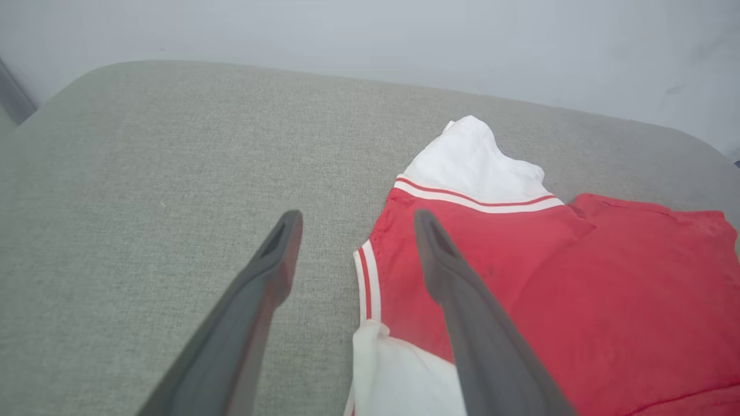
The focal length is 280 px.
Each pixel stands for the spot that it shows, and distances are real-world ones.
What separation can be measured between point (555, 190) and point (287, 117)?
307 mm

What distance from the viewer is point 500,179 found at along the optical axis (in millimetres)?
290

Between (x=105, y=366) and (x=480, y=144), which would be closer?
(x=105, y=366)

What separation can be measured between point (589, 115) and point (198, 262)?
1.895 feet

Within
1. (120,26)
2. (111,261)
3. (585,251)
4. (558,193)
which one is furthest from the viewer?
(120,26)

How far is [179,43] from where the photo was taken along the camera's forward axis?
52.2cm

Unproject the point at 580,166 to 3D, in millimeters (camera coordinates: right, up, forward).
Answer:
(263, 39, 346)

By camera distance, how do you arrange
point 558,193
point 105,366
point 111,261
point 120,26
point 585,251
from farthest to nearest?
1. point 120,26
2. point 558,193
3. point 585,251
4. point 111,261
5. point 105,366

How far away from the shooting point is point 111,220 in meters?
0.213

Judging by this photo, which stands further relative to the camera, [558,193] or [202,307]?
[558,193]

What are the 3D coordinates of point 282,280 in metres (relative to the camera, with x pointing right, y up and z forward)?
(-0.025, -0.025, 0.084)

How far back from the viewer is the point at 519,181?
0.290m

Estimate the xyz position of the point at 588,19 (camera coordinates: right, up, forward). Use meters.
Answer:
(0.411, 0.333, 0.511)

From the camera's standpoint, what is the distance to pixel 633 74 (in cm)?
59.3

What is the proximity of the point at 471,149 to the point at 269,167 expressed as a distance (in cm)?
20.7

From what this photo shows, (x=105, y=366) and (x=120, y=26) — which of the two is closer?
(x=105, y=366)

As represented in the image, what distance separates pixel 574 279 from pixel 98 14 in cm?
80.5

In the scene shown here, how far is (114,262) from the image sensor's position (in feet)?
0.634

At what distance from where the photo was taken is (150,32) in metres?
0.505

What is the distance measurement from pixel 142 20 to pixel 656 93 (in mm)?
1087

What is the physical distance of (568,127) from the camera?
1.344ft

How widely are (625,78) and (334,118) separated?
683 mm

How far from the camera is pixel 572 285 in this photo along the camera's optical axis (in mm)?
236
